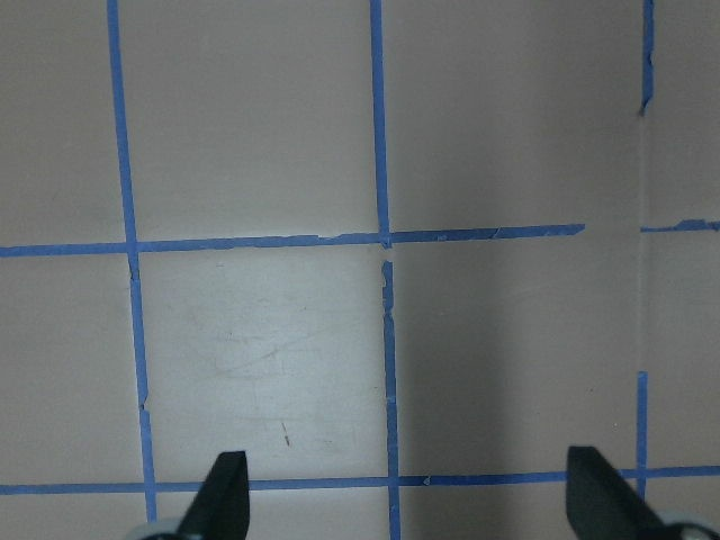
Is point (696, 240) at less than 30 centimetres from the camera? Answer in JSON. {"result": false}
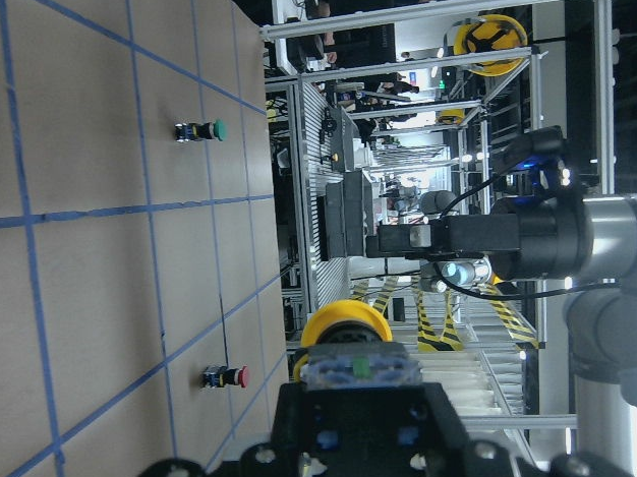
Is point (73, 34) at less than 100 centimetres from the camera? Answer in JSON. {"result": true}
